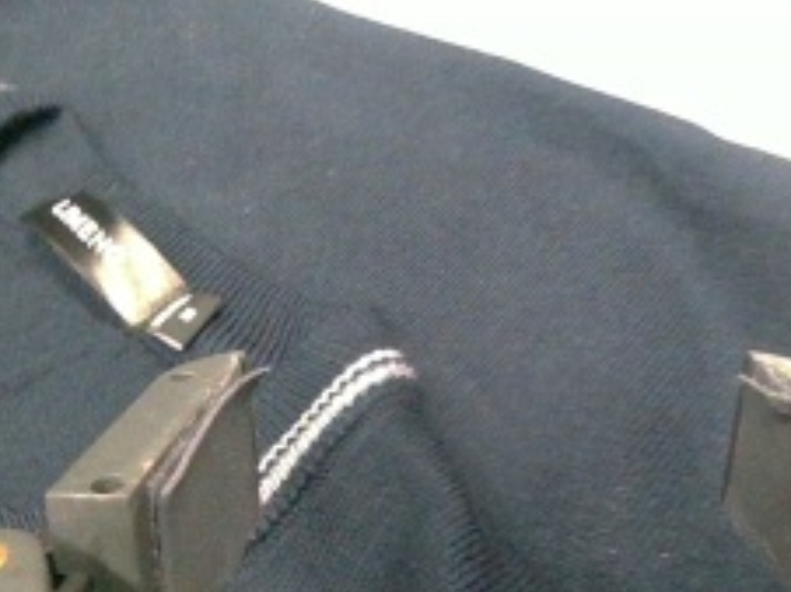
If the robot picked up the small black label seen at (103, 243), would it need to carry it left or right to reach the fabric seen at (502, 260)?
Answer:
right
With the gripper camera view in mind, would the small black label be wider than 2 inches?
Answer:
no
